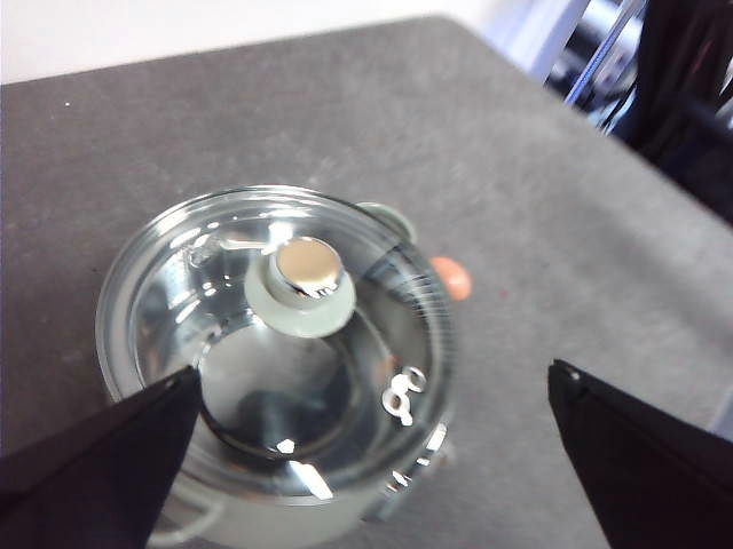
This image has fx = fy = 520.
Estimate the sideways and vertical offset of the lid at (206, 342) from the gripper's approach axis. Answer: left: 14.3 cm, down: 13.7 cm
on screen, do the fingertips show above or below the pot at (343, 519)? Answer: above
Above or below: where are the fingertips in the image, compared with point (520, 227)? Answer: below
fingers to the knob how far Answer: 17.7 cm
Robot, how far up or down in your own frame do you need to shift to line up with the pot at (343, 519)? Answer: down: 16.6 cm
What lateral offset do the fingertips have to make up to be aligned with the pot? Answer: left: 1.8 cm
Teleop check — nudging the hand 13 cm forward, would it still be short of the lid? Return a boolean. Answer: true
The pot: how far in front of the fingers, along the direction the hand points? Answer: 11.8 cm
